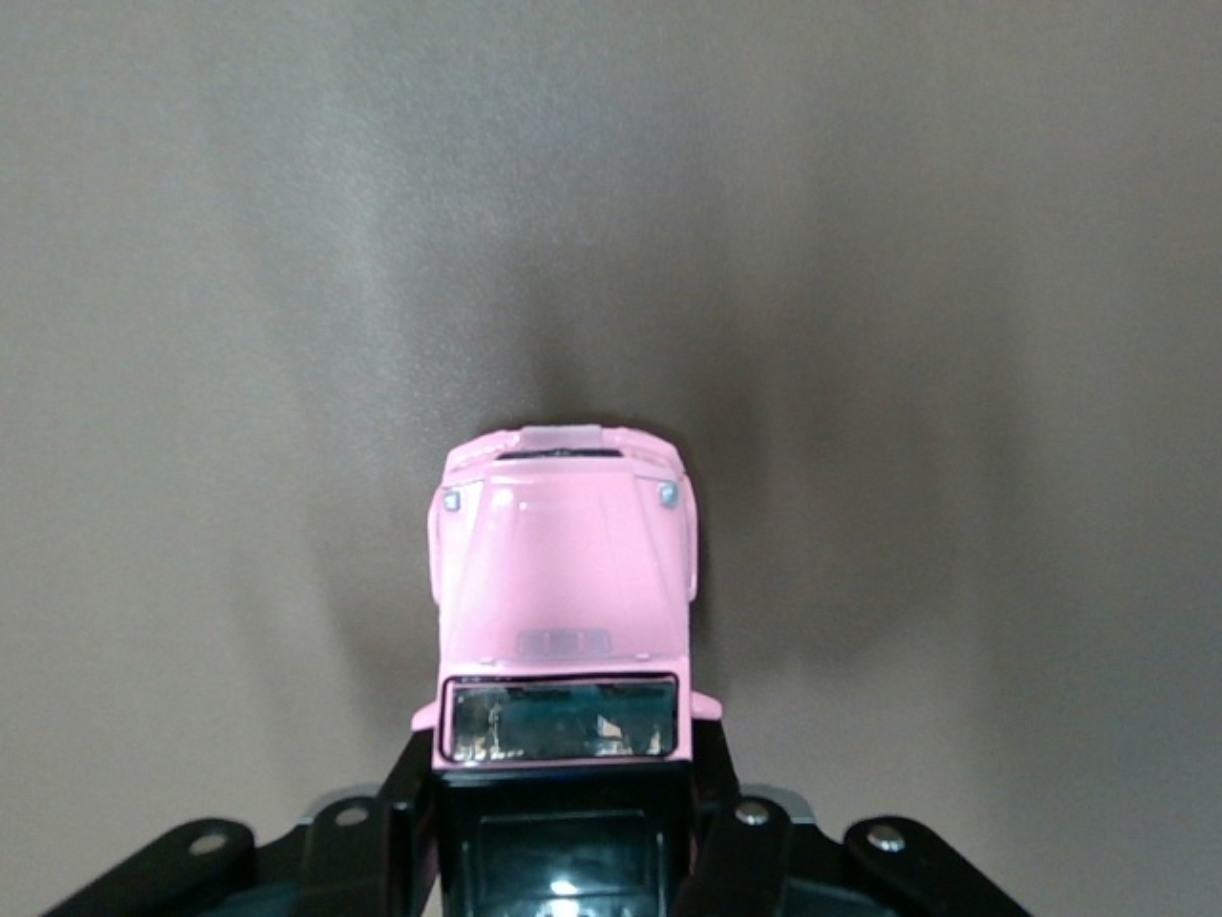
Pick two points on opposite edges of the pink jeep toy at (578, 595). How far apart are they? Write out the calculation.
True size ≈ 4.4 cm
Endpoints: (436, 599), (694, 592)
Size in the image = √((694 - 436)² + (599 - 592)²) = 258 px
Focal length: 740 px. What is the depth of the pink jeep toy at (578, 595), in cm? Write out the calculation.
Distance = focal length × true size / size in the image = 740 × 4.4 / 258 = 12.6 cm
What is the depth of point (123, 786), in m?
0.177
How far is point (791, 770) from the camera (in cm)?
17.8
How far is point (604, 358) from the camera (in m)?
0.157
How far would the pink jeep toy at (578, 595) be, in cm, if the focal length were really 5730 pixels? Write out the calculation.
Distance = focal length × true size / size in the image = 5730 × 4.4 / 258 = 97.7 cm
